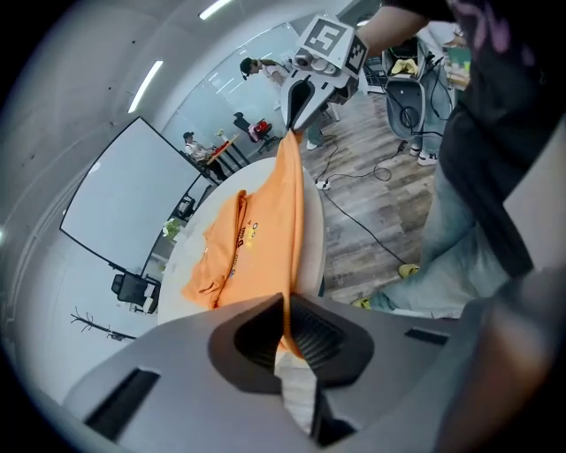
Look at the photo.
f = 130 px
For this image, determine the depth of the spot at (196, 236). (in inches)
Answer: The camera is 23.4 inches from the spot at (196, 236).
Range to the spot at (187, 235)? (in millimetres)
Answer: It's roughly 659 millimetres from the lens.
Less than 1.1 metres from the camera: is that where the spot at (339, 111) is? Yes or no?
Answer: No.
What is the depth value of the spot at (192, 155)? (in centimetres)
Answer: Roughly 242.0 centimetres from the viewpoint.
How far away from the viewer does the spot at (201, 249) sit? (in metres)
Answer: The spot at (201, 249) sits about 0.488 metres away.
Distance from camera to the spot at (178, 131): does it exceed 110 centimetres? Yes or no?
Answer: Yes.
